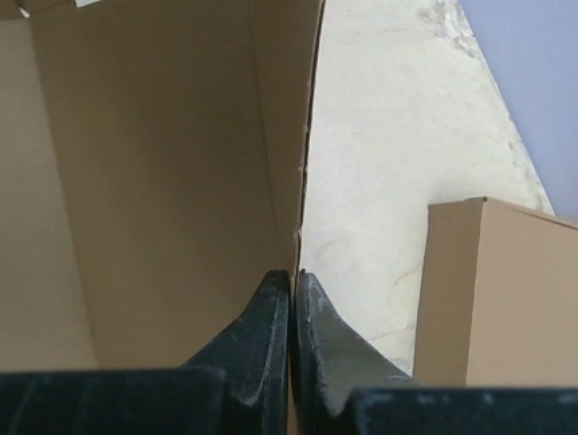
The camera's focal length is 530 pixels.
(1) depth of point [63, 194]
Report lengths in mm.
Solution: The camera is 311 mm from point [63, 194].
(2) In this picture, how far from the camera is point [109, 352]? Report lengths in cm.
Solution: Roughly 31.7 cm.
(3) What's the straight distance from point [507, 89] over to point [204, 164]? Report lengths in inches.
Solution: About 17.0 in, straight-line.
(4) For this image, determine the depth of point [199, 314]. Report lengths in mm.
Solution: Close to 228 mm.
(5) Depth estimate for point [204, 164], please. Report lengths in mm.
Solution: Somewhere near 201 mm.
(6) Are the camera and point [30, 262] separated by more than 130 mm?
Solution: Yep.
